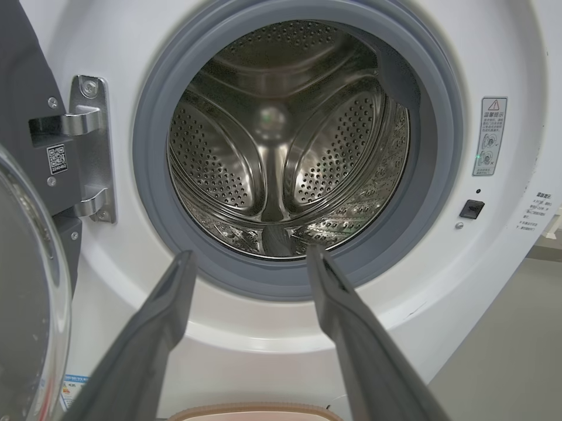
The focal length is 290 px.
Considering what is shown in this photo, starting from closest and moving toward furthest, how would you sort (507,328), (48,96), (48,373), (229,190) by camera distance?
1. (48,373)
2. (48,96)
3. (229,190)
4. (507,328)

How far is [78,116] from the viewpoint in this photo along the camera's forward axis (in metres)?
0.20

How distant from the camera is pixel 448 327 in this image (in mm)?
393

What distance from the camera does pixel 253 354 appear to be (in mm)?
375

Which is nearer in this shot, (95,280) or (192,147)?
(95,280)

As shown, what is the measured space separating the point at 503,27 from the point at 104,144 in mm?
347

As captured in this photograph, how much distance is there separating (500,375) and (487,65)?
2.495ft

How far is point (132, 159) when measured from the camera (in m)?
0.25

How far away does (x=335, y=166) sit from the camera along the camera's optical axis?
59.9 cm

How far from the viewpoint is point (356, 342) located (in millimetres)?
67

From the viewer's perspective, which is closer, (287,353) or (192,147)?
(287,353)

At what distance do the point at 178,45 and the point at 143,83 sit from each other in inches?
1.68

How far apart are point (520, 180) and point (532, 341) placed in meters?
0.81

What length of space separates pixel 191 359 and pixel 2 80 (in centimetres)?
35.2

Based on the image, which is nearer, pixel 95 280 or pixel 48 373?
pixel 48 373

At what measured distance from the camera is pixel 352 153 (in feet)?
1.93

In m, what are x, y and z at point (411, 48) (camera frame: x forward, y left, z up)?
(0.232, -0.105, 0.130)

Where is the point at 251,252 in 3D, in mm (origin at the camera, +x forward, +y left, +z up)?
(400, 41, -59)

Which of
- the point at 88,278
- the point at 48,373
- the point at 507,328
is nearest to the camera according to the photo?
the point at 48,373

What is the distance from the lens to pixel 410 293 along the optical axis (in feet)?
1.23

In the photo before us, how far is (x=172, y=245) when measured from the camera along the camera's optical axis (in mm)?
297

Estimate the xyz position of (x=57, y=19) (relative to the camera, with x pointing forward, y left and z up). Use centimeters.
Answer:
(17.5, 15.2, 13.1)

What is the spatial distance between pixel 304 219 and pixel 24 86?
523 millimetres
